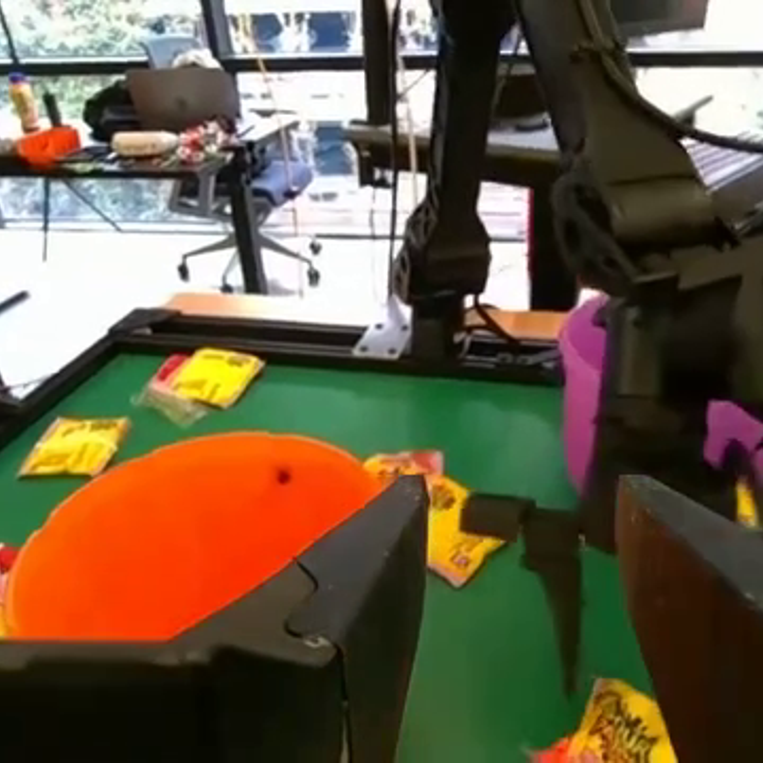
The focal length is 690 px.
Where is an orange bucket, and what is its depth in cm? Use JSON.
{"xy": [174, 533], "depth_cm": 38.5}
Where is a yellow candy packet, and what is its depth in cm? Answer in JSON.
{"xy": [624, 732], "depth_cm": 36.6}
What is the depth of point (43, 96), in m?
2.29
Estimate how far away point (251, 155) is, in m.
2.17
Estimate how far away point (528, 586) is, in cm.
46.5
